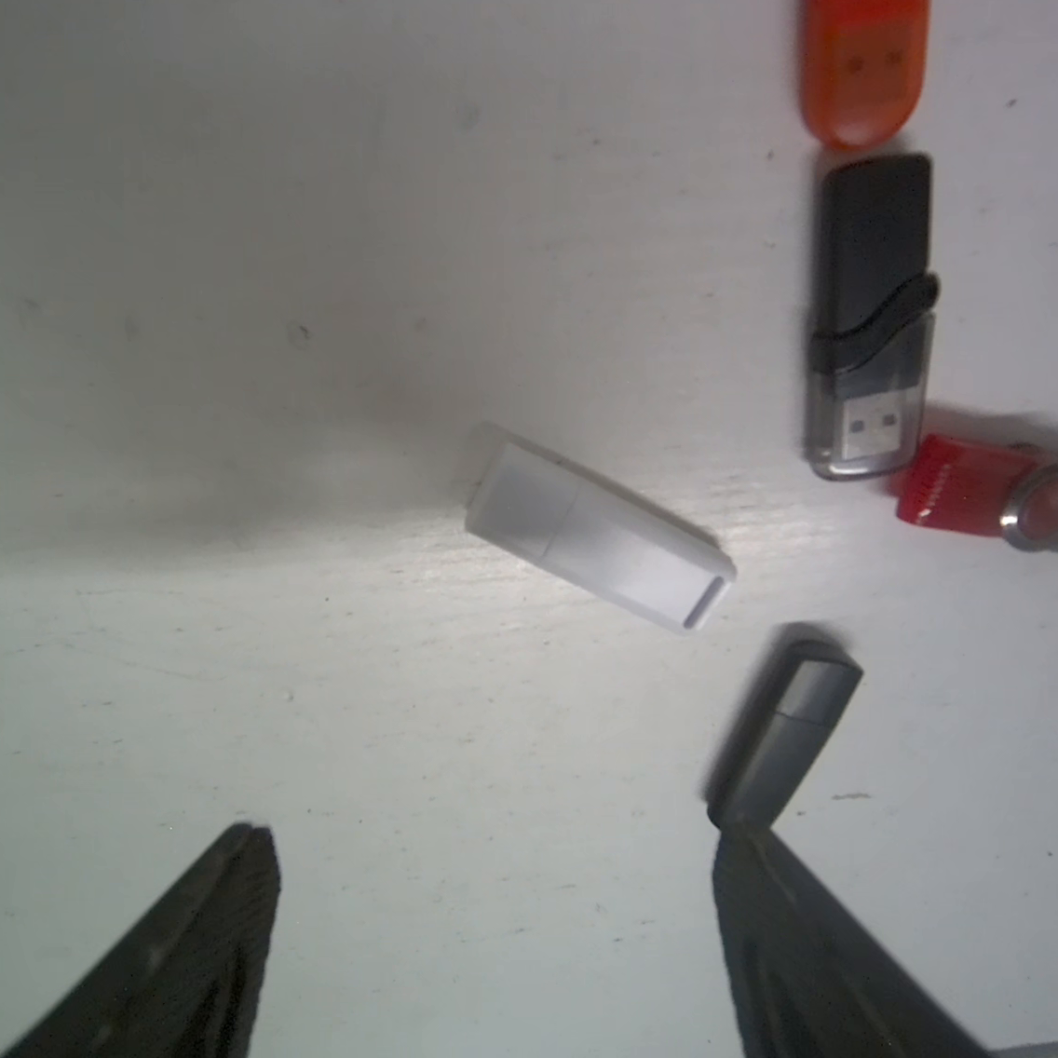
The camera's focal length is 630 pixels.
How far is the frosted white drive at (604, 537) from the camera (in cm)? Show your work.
Real size ≈ 5.5 cm
Opposite edges: (481, 478), (720, 594)
Apparent size = √((720 − 481)² + (594 − 478)²) = 266 px
Distance = focal length × real size / apparent size = 630 × 5.5 / 266 = 13.0 cm
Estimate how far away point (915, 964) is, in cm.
19.1
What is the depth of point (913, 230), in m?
0.108
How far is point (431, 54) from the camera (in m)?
0.101
